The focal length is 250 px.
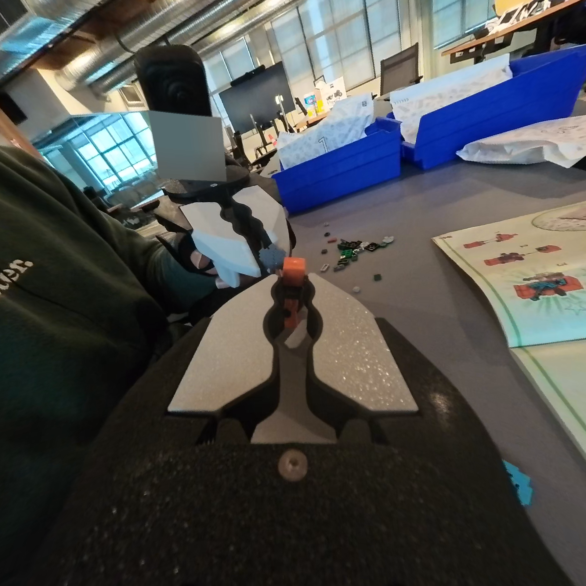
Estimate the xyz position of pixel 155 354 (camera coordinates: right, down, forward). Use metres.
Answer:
(-0.165, 0.074, 0.295)

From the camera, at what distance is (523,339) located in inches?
7.09

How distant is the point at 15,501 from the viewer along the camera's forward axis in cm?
16.6

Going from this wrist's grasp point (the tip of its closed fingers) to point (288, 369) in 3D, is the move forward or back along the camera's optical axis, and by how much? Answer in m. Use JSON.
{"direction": "forward", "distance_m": 0.104}

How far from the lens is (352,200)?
0.534 meters

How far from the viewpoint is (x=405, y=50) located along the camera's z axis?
2783 mm

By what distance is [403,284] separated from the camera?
0.922 feet

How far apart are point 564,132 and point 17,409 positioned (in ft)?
2.353

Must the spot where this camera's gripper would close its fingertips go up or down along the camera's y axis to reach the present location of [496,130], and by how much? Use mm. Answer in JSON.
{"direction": "up", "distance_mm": 305}

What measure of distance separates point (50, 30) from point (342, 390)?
489.2cm

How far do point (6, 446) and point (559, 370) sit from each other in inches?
14.84

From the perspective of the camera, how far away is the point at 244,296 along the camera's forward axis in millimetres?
107

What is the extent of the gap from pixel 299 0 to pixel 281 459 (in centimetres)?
751.4

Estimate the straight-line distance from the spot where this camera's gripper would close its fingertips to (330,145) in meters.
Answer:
0.609

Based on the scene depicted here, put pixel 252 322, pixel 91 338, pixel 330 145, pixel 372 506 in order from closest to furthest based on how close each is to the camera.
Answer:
1. pixel 372 506
2. pixel 252 322
3. pixel 91 338
4. pixel 330 145

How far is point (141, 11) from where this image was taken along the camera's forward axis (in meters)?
3.762

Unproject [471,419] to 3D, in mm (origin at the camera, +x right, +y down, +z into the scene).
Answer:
(45, 32, 62)

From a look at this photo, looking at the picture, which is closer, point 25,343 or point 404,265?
point 25,343

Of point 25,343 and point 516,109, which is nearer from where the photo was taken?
point 25,343

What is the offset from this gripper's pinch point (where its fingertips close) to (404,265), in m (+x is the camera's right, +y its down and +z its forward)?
(0.140, -0.026, 0.163)

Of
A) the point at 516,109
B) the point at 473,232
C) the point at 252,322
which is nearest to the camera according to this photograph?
the point at 252,322

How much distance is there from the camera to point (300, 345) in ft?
0.875

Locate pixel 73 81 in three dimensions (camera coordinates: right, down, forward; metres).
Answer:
(-3.591, -3.461, 4.015)

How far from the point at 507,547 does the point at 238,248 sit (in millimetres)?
143

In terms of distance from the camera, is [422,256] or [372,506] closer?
[372,506]

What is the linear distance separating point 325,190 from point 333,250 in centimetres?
23.5

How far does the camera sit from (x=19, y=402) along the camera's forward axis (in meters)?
0.179
